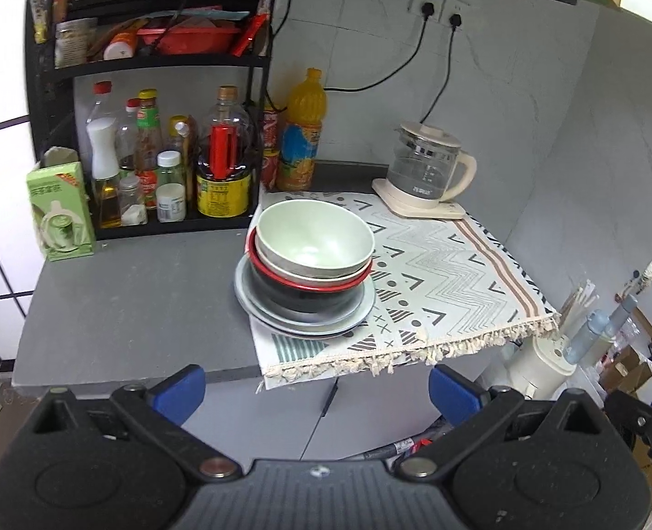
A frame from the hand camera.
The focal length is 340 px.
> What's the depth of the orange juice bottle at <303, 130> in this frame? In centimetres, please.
about 66.0 cm
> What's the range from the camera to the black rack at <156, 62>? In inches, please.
about 15.7 in
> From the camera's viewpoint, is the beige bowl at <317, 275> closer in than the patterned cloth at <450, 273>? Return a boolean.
true
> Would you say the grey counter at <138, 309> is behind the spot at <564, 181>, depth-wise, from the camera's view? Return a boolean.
false
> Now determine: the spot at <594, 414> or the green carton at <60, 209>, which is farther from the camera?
the green carton at <60, 209>
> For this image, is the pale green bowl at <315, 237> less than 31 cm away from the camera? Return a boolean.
false
